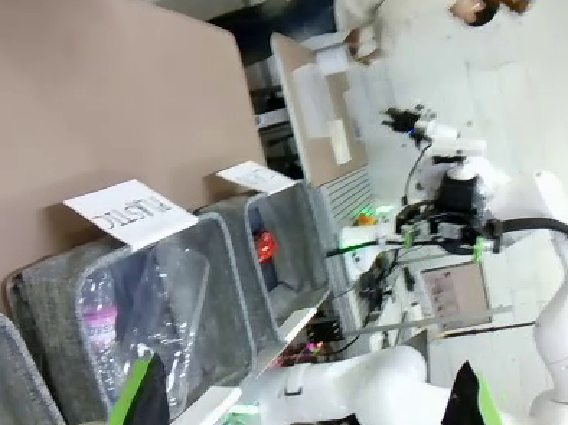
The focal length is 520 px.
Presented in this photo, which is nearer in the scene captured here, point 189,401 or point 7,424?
point 7,424

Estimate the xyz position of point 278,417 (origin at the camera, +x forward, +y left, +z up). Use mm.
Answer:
(901, 7, -371)

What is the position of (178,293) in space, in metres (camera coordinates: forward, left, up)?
(0.681, 0.141, -0.107)

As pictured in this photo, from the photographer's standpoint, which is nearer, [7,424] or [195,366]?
[7,424]

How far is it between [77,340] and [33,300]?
61mm

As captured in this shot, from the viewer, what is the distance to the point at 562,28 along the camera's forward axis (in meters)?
2.508

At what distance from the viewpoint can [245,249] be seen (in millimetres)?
715

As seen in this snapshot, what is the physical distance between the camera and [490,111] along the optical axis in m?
2.689

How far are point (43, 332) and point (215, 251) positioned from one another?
0.296 meters

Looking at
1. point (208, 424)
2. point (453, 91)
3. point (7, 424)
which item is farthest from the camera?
point (453, 91)

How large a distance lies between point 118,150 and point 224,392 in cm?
33.7

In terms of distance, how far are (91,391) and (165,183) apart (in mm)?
381

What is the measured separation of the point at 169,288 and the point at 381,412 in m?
0.399

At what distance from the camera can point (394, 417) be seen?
30.70 inches

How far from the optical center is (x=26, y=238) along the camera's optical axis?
19.60 inches

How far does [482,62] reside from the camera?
8.740 ft

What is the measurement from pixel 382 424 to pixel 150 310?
0.427m

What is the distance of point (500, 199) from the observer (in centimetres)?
72.8

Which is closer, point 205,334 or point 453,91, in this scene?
point 205,334

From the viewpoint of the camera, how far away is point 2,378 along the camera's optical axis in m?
0.350

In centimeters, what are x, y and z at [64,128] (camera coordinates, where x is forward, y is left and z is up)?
(56.5, 25.3, 10.0)

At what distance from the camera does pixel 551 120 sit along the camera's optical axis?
2.597 metres

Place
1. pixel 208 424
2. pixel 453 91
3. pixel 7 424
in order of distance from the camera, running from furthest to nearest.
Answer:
pixel 453 91 → pixel 208 424 → pixel 7 424
